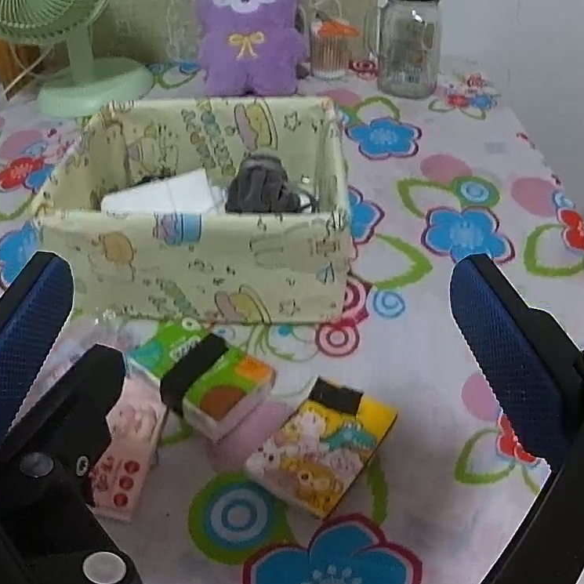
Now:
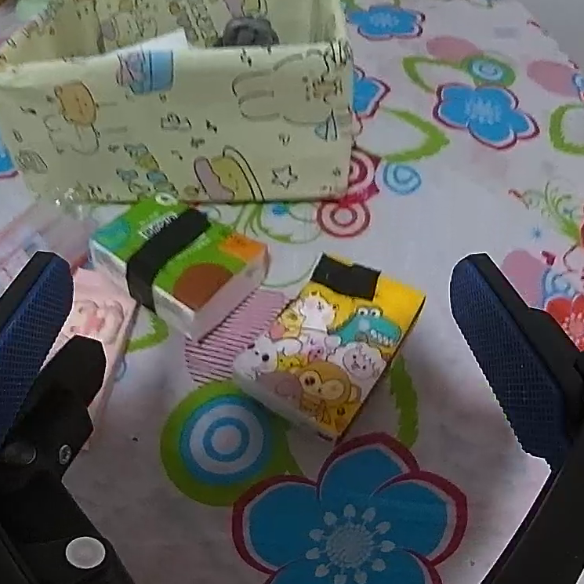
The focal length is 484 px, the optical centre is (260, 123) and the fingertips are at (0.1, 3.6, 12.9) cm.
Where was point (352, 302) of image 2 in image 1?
[340, 416]
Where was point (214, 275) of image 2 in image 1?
[232, 394]
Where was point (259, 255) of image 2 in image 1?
[267, 375]
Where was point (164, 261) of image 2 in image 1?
[191, 381]
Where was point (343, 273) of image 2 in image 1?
[334, 394]
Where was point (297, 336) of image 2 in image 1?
[296, 442]
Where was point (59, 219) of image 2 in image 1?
[97, 332]
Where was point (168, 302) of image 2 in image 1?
[195, 412]
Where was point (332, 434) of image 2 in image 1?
[320, 515]
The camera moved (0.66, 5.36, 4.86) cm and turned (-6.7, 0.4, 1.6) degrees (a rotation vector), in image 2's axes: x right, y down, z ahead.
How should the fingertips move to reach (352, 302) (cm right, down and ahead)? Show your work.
Same point in image 1: (340, 416)
Lens distortion: too large to triangulate
Estimated depth ≈ 18.7 cm
Right of the camera ≈ 3.8 cm
Down from the camera ≈ 7.4 cm
Offset = (right, down, depth) − fingertips = (3.8, 7.4, 18.7) − (0.1, 3.6, 12.9) = (3.7, 3.8, 5.8) cm
Is that point where the fingertips would close? no
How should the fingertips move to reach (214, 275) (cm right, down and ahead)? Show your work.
Same point in image 1: (232, 394)
Lens distortion: too large to triangulate
Estimated depth ≈ 20.1 cm
Right of the camera ≈ -2.0 cm
Down from the camera ≈ 6.6 cm
Offset = (right, down, depth) − fingertips = (-2.0, 6.6, 20.1) − (0.1, 3.6, 12.9) = (-2.1, 3.0, 7.2) cm
Is that point where the fingertips would close? no
